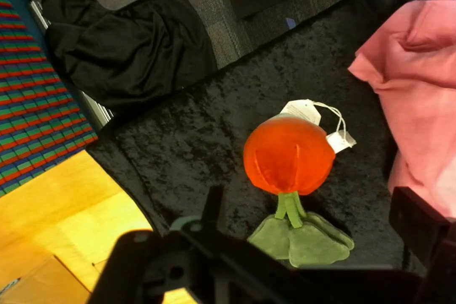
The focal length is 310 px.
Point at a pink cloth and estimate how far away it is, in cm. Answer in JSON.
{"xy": [437, 60], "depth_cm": 22.2}
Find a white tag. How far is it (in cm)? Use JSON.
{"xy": [300, 108], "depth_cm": 31.0}
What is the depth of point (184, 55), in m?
1.161
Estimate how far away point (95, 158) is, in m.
0.378
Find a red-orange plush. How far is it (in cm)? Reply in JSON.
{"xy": [289, 155], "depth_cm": 26.4}
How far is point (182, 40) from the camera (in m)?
1.140
